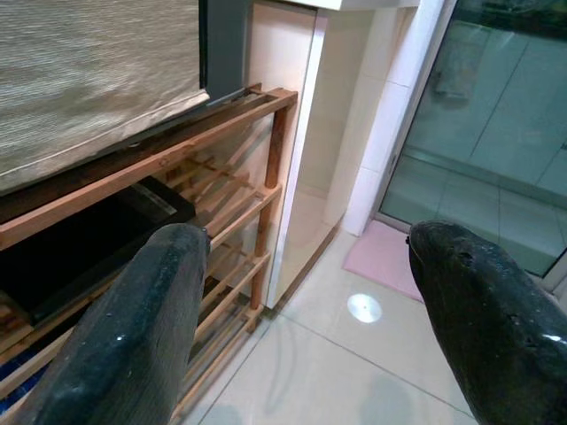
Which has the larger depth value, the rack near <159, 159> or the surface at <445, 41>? The surface at <445, 41> is more distant.
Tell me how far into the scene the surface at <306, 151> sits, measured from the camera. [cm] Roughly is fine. The depth is 71 centimetres.
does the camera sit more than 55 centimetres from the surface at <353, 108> yep
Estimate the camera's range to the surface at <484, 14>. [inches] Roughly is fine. The camera is 42 inches from the surface at <484, 14>.
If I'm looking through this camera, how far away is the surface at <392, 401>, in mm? 876 millimetres, roughly.
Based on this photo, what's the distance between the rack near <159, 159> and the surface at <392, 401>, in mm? Estimated: 826 millimetres.
